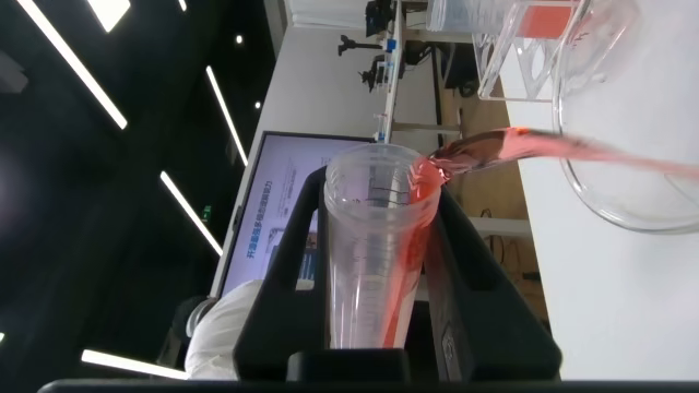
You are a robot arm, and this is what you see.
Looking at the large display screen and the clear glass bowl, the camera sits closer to the clear glass bowl.
